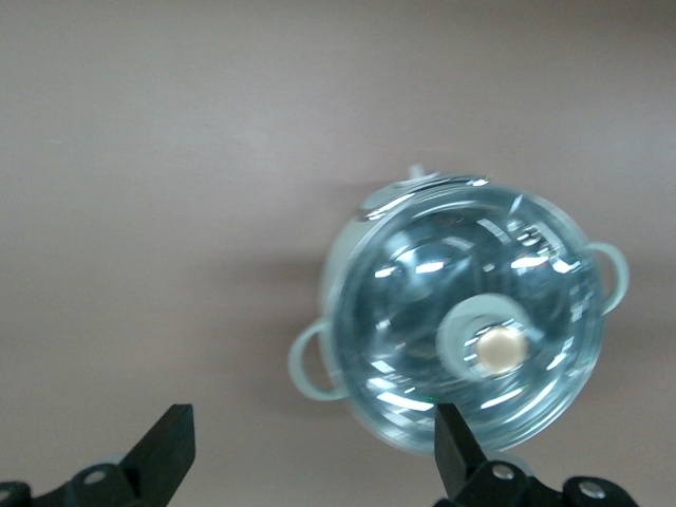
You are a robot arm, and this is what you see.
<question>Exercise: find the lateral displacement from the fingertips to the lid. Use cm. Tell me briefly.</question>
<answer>10.8cm to the right or so.</answer>
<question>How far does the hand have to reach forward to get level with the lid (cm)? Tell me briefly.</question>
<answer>15.1cm or so.</answer>
